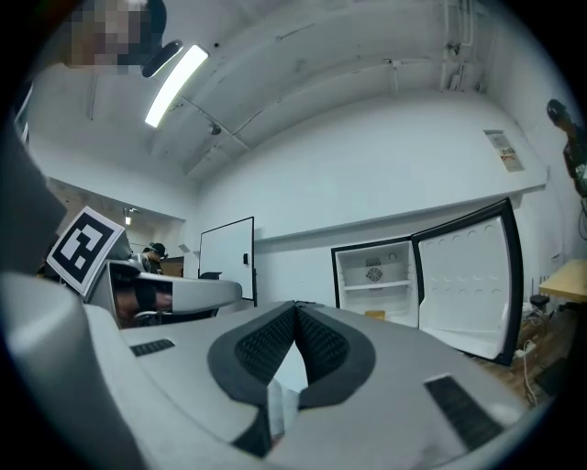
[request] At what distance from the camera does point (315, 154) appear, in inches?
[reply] 57.0 in
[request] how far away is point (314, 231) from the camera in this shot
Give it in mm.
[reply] 1373 mm
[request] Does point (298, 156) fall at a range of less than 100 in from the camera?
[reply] yes
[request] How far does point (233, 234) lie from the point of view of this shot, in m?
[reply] 1.619 m
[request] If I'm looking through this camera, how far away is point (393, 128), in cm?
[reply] 105.7 cm
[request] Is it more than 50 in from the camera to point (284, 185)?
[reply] yes
